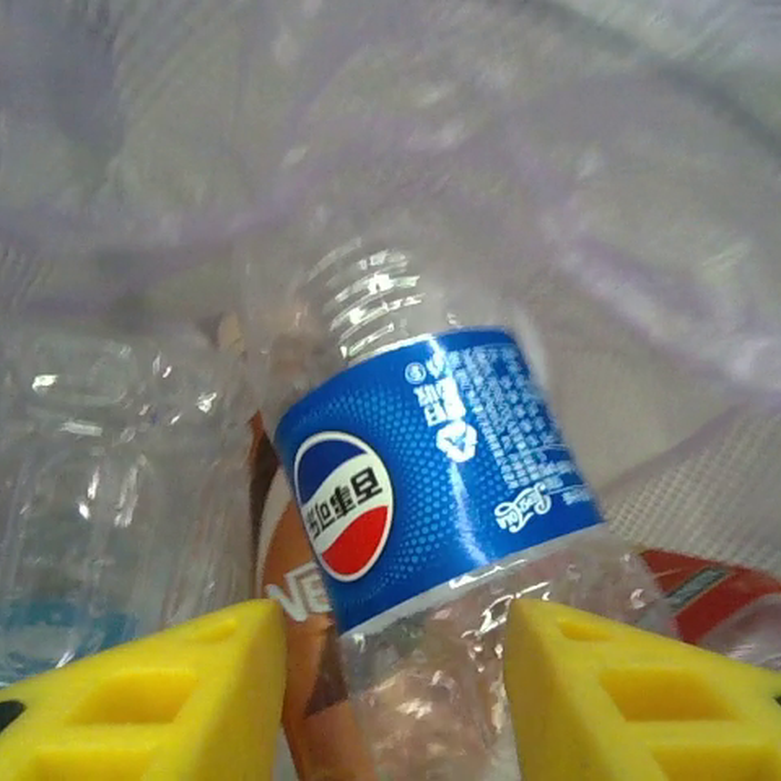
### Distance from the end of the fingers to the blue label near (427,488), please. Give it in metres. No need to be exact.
0.02 m

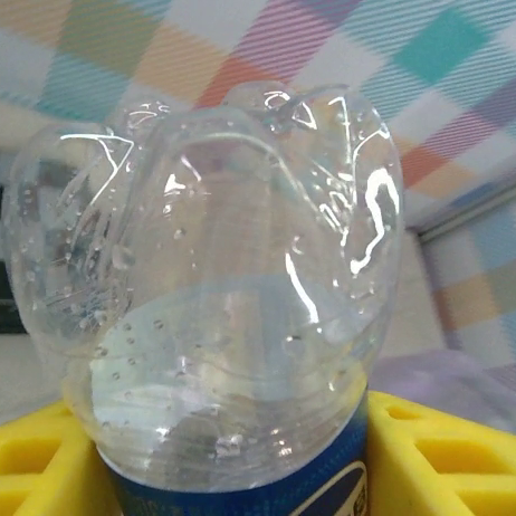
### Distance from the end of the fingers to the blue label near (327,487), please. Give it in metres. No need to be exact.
0.03 m

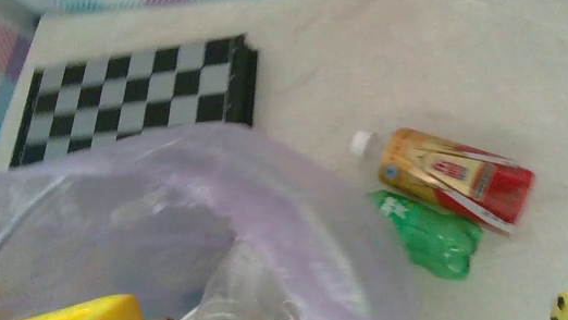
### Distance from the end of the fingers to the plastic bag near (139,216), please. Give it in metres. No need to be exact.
0.24 m

